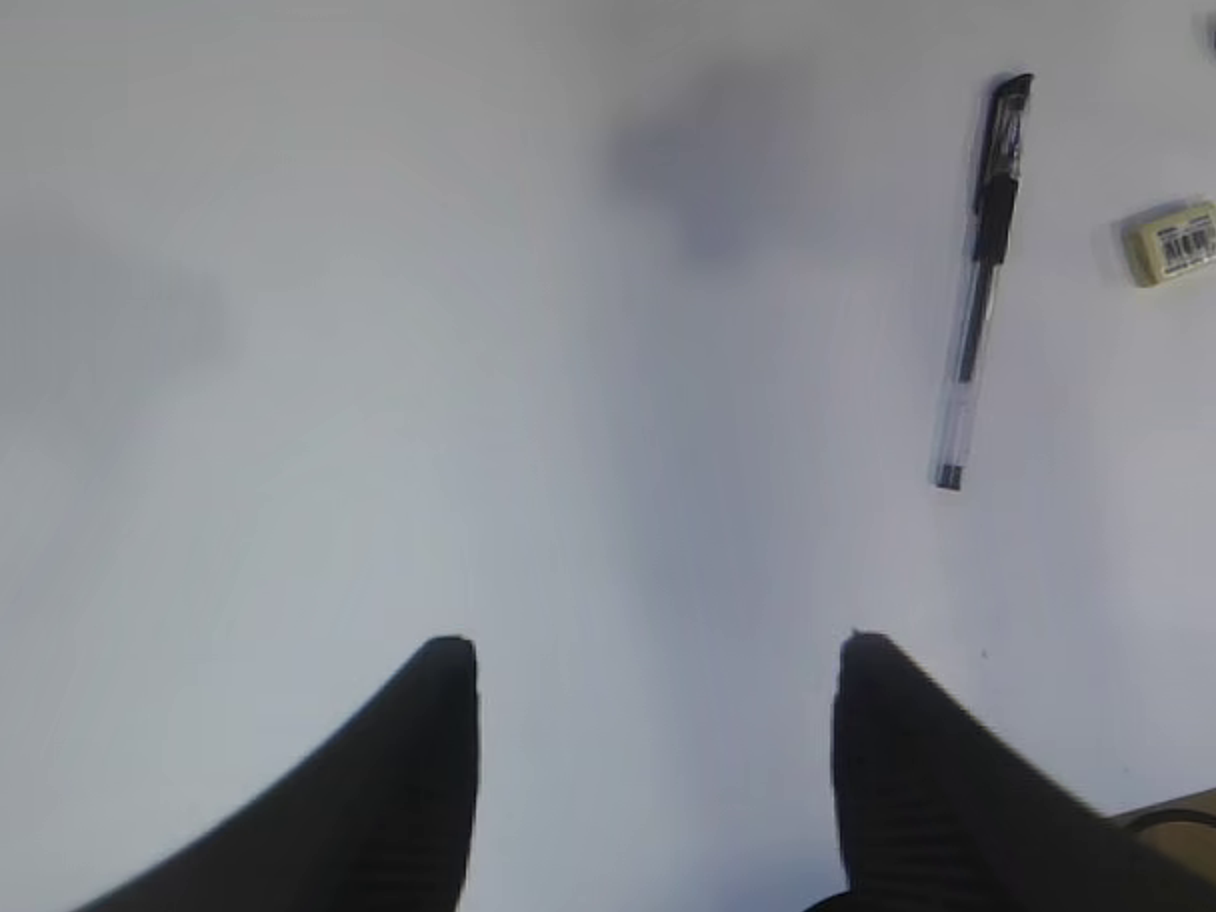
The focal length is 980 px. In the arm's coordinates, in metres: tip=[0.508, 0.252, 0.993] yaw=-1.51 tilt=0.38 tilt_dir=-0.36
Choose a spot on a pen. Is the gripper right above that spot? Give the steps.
Pen: at (1003, 149)
Spot straight below the gripper: (546, 525)
Gap right in the image ~ 0.162 m
Gap up in the image ~ 0.133 m
Image right, in the arm's axes = (cos(yaw), sin(yaw)) = (cos(-1.51), sin(-1.51)) = (0.061, -0.998)
Image up, in the arm's axes = (-sin(yaw), cos(yaw)) = (0.998, 0.061)
Move = gap right * image right + gap up * image up = 0.162 * (0.061, -0.998) + 0.133 * (0.998, 0.061) = (0.143, -0.154) m
New position = tip + move = (0.508, 0.252) + (0.143, -0.154) = (0.651, 0.098) m
Distance to move = sqrt(0.143**2 + (-0.154)**2) = 0.210 m
Lined up (within 0.02 m)? 0.210 >= 0.02, so no
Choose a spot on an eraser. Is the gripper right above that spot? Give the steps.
Eraser: at (1185, 241)
Spot straight below the gripper: (546, 525)
Gap right in the image ~ 0.233 m
Gap up in the image ~ 0.103 m
Image right, in the arm's axes = (cos(yaw), sin(yaw)) = (cos(-1.51), sin(-1.51)) = (0.061, -0.998)
Image up, in the arm's axes = (-sin(yaw), cos(yaw)) = (0.998, 0.061)
Move = gap right * image right + gap up * image up = 0.233 * (0.061, -0.998) + 0.103 * (0.998, 0.061) = (0.117, -0.226) m
New position = tip + move = (0.508, 0.252) + (0.117, -0.226) = (0.625, 0.026) m
Distance to move = sqrt(0.117**2 + (-0.226)**2) = 0.254 m
Lined up (within 0.02 m)? 0.254 >= 0.02, so no
